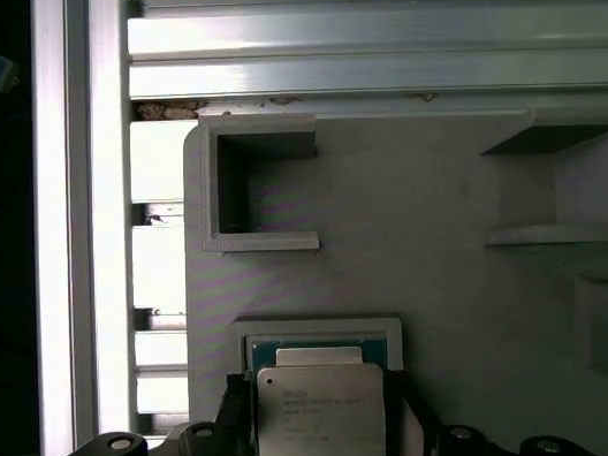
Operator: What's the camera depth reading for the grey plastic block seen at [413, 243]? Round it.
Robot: The depth of the grey plastic block seen at [413, 243] is 7 inches.
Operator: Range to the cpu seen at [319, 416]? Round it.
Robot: The depth of the cpu seen at [319, 416] is 6 inches.
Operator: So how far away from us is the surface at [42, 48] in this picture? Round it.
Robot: From the lens, the surface at [42, 48] is about 7 inches away.
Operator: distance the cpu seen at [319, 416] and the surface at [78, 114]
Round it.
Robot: Taking depth into account, the cpu seen at [319, 416] and the surface at [78, 114] are 6 inches apart.
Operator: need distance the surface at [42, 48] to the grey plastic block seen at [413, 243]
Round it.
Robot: Going straight from the surface at [42, 48] to the grey plastic block seen at [413, 243] covers 6 inches.
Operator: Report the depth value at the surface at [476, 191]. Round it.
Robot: In camera coordinates, the surface at [476, 191] has a depth of 7 inches.
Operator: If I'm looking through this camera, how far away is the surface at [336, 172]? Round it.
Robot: Relative to the camera, the surface at [336, 172] sits at a depth of 7 inches.
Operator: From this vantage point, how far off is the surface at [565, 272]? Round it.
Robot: The distance between the lens and the surface at [565, 272] is 7 inches.
